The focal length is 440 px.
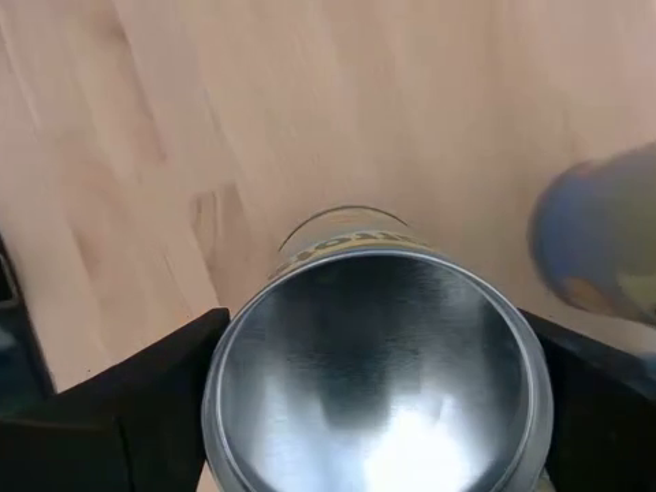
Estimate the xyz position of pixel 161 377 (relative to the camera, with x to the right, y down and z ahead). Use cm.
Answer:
(-2.6, 2.1, 7.0)

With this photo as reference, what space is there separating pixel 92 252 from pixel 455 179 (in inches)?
11.37

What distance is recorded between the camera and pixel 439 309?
0.303 ft

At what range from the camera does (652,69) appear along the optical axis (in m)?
0.193

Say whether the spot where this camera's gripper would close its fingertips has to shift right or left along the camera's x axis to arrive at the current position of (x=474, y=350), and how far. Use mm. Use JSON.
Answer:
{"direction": "right", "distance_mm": 20}

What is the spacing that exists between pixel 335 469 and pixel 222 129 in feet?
0.504

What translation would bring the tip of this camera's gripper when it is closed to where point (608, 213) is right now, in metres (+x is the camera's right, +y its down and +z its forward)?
(0.075, -0.029, 0.026)

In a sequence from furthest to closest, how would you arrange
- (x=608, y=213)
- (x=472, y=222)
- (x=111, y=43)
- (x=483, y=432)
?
(x=111, y=43) → (x=472, y=222) → (x=608, y=213) → (x=483, y=432)

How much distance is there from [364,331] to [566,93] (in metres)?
0.164

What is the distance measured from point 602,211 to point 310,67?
129 mm

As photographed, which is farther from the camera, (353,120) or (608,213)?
(353,120)

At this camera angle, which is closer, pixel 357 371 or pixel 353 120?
pixel 357 371

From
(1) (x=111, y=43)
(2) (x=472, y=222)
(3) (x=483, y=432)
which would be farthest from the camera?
(1) (x=111, y=43)

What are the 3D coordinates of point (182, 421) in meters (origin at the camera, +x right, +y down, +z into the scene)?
(-0.026, 0.031, 0.078)

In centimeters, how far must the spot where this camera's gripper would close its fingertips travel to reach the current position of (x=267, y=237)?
9.9

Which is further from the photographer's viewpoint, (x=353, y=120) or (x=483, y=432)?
(x=353, y=120)

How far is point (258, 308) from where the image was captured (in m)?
0.090

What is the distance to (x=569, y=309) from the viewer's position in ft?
0.631

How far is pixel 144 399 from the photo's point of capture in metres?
0.065

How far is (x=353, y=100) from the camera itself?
0.645 feet

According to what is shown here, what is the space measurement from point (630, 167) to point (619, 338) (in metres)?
0.090

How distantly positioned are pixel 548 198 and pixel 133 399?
0.178m

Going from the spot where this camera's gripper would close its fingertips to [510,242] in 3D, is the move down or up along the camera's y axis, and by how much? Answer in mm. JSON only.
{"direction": "up", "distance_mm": 21}

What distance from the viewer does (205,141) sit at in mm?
346

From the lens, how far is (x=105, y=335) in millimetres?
350

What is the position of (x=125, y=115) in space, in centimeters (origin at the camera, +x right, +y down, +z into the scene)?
(-15.9, -10.2, 34.8)

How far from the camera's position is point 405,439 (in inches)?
3.67
